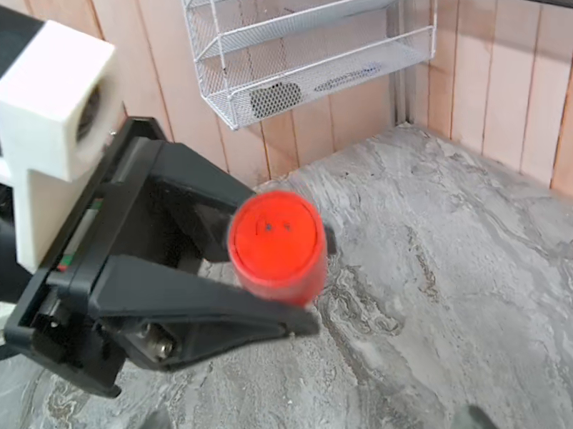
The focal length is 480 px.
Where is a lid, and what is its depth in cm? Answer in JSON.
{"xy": [277, 242], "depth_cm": 15.9}
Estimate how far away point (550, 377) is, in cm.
41.2
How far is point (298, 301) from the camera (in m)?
0.168
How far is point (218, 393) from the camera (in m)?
0.441
